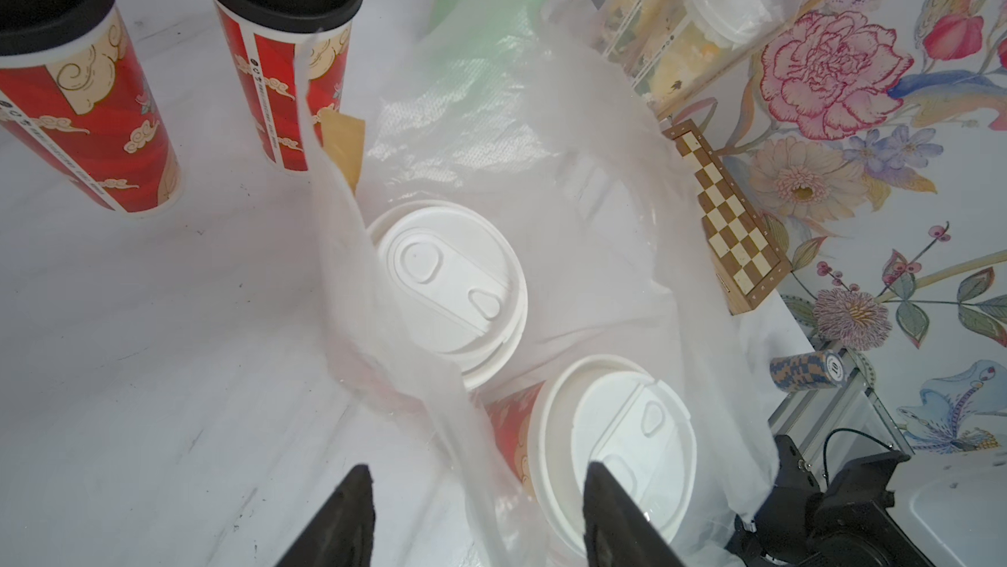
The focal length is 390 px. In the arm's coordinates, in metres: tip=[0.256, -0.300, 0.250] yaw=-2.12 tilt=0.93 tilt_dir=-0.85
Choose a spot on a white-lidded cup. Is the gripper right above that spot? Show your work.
White-lidded cup: pixel (606, 414)
Spot straight below the gripper: (370, 457)
Error right in the picture: about 0.089 m
Error up in the picture: about 0.021 m
Picture right, in the arm's axes = (cos(yaw), sin(yaw)) = (cos(-2.12), sin(-2.12)) = (-0.522, -0.853)
Picture up, in the arm's axes = (-sin(yaw), cos(yaw)) = (0.853, -0.522)
Move = error right * picture right + error up * picture up = 0.089 * (-0.522, -0.853) + 0.021 * (0.853, -0.522) = (-0.029, -0.087) m
Goal = tip + move = (0.256, -0.300) + (-0.029, -0.087) = (0.227, -0.387) m
Distance to move = sqrt((-0.029)^2 + (-0.087)^2) = 0.092 m
Lined up (within 0.02 m)? 0.092 >= 0.02, so no
